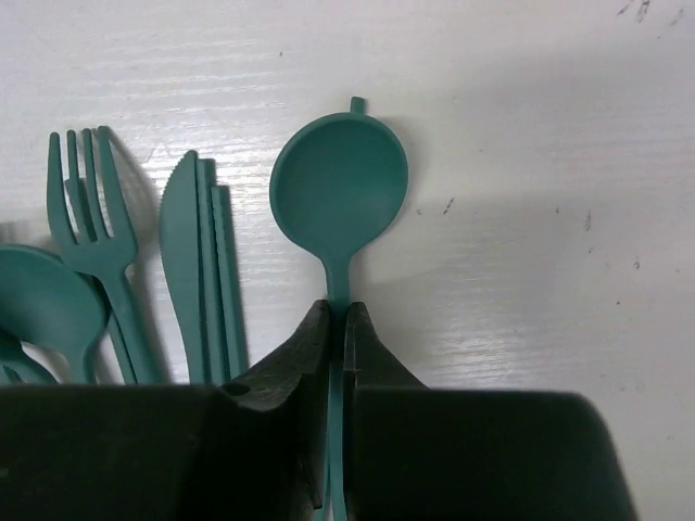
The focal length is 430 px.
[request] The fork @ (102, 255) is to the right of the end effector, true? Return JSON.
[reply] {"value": false}
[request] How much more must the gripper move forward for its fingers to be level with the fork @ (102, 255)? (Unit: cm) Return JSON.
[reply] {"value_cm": 0.9}
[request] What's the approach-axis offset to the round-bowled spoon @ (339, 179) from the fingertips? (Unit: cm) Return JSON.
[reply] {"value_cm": 2.3}
